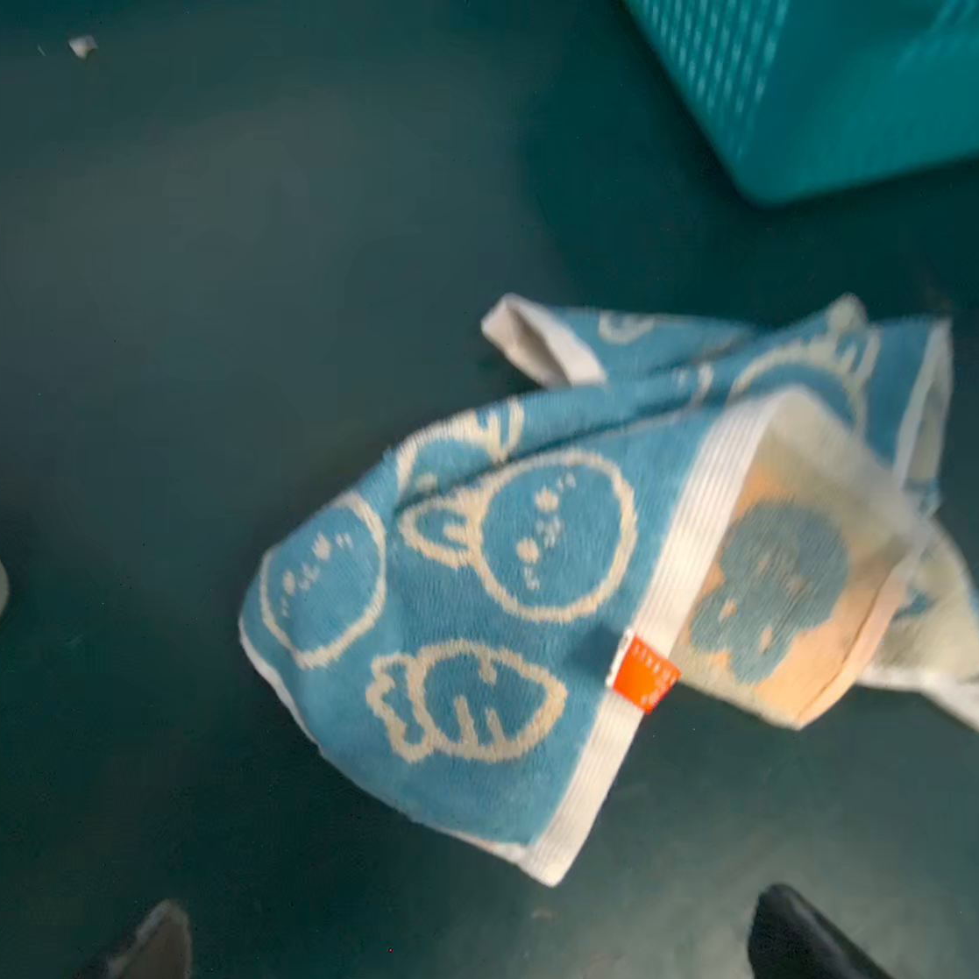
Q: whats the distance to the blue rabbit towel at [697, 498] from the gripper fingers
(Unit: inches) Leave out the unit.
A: 4.7
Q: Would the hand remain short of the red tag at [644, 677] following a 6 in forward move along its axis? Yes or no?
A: No
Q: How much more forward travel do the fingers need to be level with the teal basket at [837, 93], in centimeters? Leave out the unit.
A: 22.0
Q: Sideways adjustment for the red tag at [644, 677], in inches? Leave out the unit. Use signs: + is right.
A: 2.0
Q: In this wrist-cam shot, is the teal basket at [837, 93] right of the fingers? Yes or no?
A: Yes
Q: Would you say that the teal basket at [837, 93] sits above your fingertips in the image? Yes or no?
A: Yes
